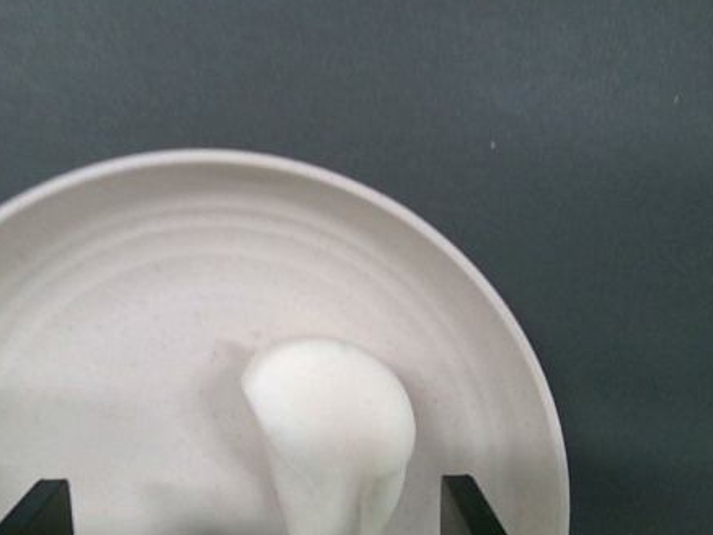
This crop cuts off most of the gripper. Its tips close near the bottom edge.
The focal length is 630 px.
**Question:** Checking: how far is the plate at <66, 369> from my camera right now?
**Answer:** 18.6 centimetres.

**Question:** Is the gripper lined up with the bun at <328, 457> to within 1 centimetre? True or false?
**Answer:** False.

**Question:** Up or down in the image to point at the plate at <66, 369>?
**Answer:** Up.

